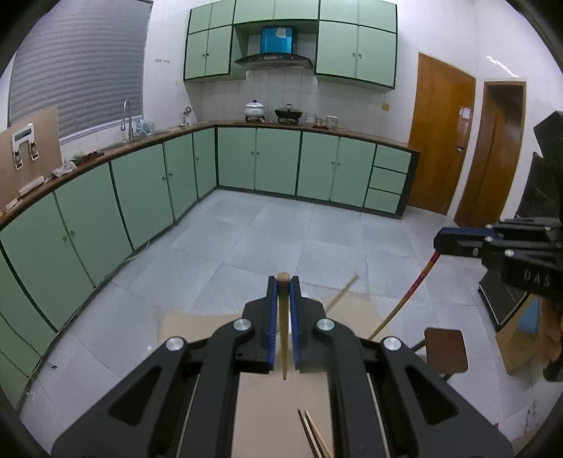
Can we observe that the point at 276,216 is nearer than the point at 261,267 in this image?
No

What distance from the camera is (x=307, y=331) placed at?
0.081 meters

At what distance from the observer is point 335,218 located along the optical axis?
80.96 inches

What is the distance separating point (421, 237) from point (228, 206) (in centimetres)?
199.0

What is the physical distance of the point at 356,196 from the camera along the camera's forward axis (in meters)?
2.155

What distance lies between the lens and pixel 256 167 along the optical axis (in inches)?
88.53

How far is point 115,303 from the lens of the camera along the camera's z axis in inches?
38.89

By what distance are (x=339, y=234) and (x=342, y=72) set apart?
1558 millimetres

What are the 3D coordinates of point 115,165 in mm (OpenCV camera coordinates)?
(-1056, -412, 1013)

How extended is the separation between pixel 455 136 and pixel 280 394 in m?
3.112

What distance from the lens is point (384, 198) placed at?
2.082 metres

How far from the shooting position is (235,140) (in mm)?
2128

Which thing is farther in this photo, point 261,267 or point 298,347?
point 261,267

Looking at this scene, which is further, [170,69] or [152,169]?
[170,69]

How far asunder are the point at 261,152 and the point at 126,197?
1409 mm

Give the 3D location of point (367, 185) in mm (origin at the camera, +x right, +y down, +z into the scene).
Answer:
(859, -467, 2061)

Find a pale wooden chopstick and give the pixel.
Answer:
[283, 338]

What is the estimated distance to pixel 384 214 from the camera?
218.1cm
